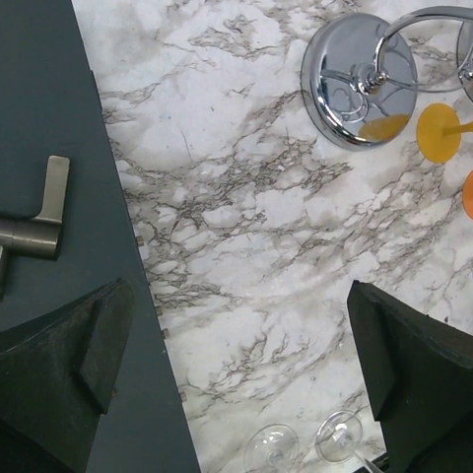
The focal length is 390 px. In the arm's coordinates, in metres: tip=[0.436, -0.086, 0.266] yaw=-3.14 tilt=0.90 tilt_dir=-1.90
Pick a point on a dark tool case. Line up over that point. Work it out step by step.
Dark tool case: at (16, 79)
Where the gripper would land: (154, 250)
Offset right in the image ≈ -0.106 m
Offset up in the image ≈ 0.133 m
Image right, in the arm's axes = (cos(yaw), sin(yaw)) = (cos(-3.14), sin(-3.14)) = (-1.000, -0.002)
Image up, in the arm's axes = (-sin(yaw), cos(yaw)) = (0.002, -1.000)
Move = offset right × image right + offset up × image up = -0.106 × (-1.000, -0.002) + 0.133 × (0.002, -1.000) = (0.106, -0.133) m
New position = tip + move = (0.436, -0.086) + (0.106, -0.133) = (0.542, -0.219) m
Distance to move = √(0.106² + (-0.133)²) = 0.170 m
Already lined up (within 0.02 m)? 0.170 ≥ 0.02, so no
